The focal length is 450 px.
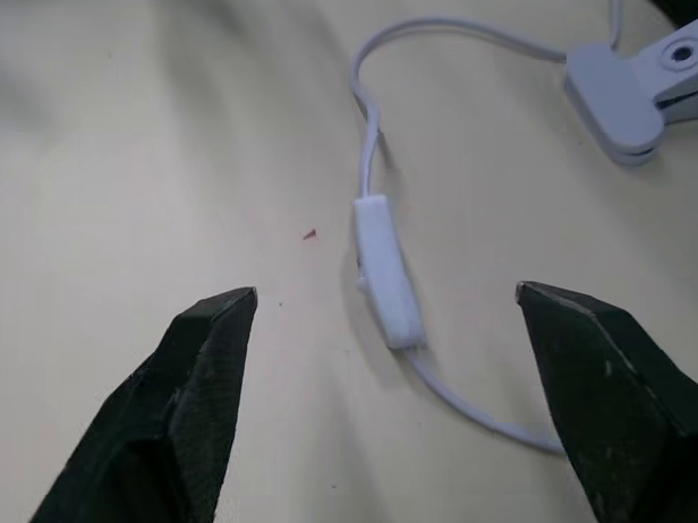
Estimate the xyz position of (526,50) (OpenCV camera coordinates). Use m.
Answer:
(0.107, -0.128, 0.269)

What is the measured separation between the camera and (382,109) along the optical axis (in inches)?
9.70

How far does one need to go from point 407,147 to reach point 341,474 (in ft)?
0.519

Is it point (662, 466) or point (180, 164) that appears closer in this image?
point (662, 466)

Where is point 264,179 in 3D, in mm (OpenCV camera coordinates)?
(-43, -42, 226)

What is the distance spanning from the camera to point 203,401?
69 mm

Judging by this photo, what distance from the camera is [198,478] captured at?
0.219 ft

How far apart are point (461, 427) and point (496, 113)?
0.167 m

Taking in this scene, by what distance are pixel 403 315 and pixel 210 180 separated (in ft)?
0.401

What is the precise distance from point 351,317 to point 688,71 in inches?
8.07

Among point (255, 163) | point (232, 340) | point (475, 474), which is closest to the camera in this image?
point (232, 340)

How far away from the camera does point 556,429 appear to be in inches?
3.39

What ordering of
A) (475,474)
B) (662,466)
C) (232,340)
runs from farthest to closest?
(475,474), (232,340), (662,466)

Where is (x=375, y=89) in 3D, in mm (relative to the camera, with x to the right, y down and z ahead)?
(15, -98, 253)

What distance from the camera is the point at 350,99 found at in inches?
9.87

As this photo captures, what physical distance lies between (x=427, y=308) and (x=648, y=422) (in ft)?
0.430

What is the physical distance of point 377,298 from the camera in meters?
0.182

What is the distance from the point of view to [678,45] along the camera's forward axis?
22.6 centimetres

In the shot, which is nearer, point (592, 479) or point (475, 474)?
point (592, 479)

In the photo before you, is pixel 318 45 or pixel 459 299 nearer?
pixel 459 299

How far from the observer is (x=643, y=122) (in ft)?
0.738

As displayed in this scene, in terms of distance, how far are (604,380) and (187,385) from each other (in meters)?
0.064

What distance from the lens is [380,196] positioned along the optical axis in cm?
19.9
